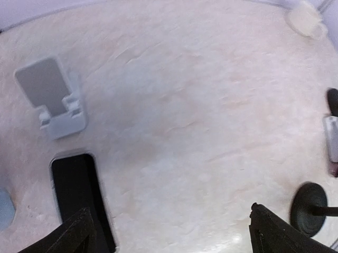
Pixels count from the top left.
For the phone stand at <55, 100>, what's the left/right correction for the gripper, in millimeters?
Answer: Left 151 millimeters
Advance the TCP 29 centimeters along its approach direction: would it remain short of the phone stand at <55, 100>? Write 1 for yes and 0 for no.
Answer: 0
